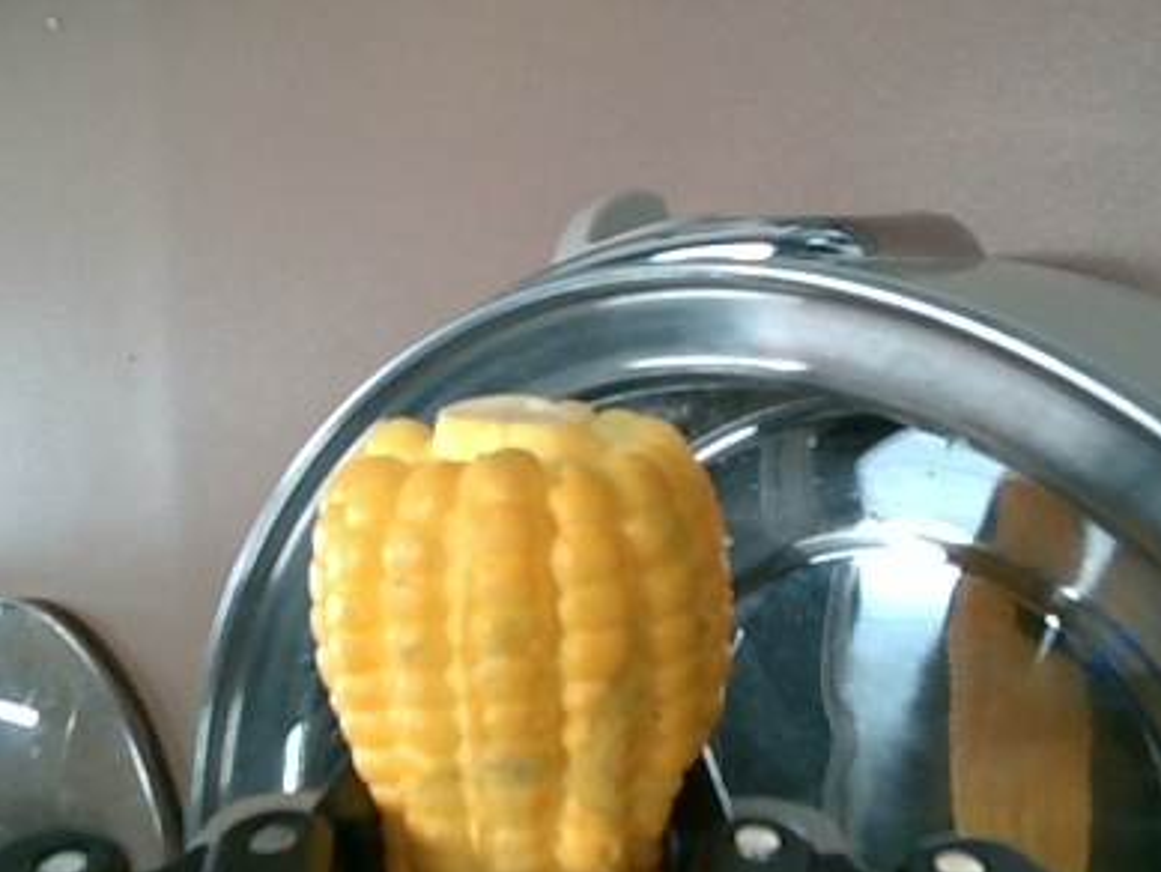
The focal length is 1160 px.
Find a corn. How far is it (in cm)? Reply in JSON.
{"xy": [517, 565], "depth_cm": 11.7}
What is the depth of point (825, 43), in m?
0.308
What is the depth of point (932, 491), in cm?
24.5
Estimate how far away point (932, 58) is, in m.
0.291
